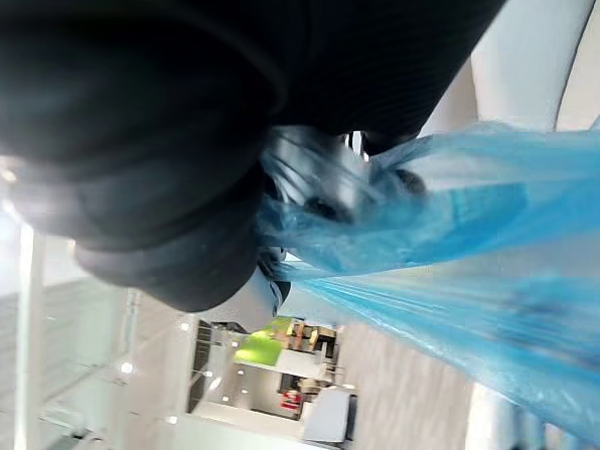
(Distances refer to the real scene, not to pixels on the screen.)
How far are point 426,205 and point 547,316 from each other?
0.057 meters

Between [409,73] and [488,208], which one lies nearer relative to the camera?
[409,73]

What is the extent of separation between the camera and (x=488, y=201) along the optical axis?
10.3 centimetres

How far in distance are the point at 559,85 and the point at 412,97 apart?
0.822 metres

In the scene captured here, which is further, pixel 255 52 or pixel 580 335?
pixel 580 335

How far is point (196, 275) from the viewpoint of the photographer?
0.080 meters

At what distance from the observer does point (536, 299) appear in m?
0.105

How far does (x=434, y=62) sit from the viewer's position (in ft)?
0.225

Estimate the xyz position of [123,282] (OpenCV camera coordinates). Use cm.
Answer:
(-4.2, 1.4, 7.2)

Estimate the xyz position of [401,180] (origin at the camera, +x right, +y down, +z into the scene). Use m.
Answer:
(0.034, -0.015, 0.104)

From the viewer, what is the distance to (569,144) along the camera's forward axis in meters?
0.117

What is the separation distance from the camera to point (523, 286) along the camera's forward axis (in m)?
0.105

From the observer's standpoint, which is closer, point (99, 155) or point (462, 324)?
point (99, 155)

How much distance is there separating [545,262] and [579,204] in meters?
0.025

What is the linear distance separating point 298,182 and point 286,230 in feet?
0.054

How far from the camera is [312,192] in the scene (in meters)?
0.103

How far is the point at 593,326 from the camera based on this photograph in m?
0.101

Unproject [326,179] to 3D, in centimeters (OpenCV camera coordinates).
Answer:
(0.9, -1.5, 10.0)

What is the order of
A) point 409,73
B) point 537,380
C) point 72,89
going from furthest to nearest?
point 537,380
point 409,73
point 72,89

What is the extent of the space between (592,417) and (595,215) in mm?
66

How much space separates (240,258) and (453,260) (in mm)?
71

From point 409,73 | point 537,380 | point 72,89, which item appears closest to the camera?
point 72,89

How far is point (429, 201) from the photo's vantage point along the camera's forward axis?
103mm
